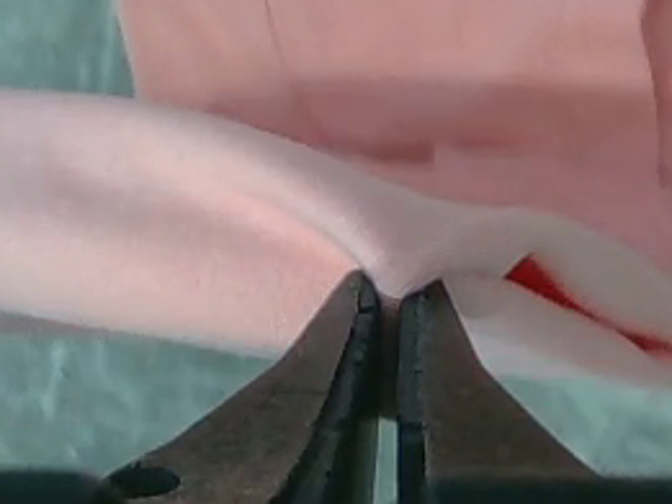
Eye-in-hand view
1. Guess how far the point at (346, 384) is from the lens.
102 mm.
2. Guess how far the point at (596, 420) is from the lens.
324 mm.
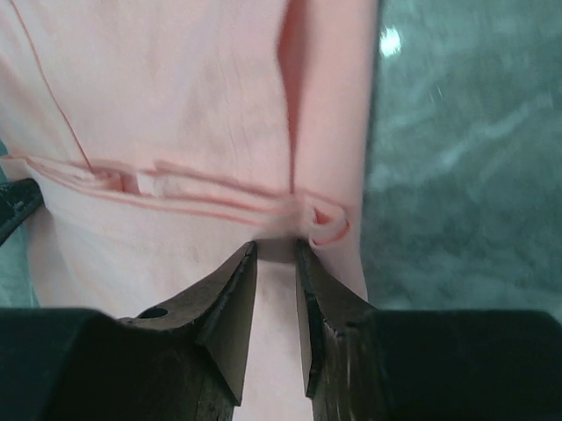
3. Guess how far the point at (137, 302) is from the lens.
221 mm.
4. Guess how far the point at (270, 156) is from the lens.
138 mm.
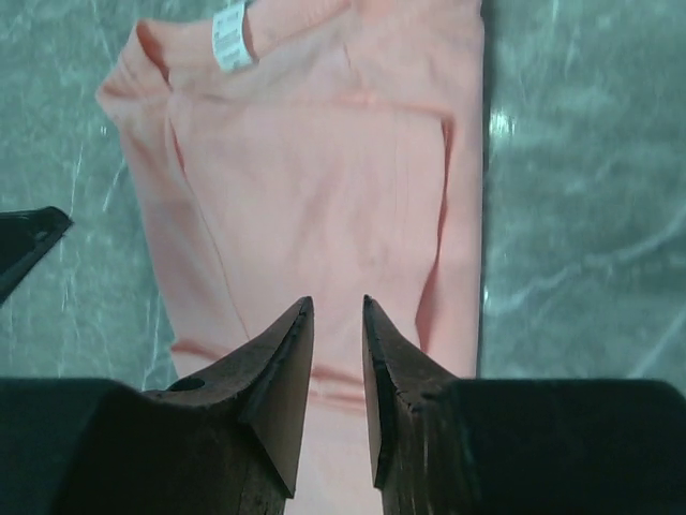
5. Guess how far the point at (236, 326) is from the lens.
305 mm.
6. Guess how far the point at (391, 79) is from the lens.
206 mm.
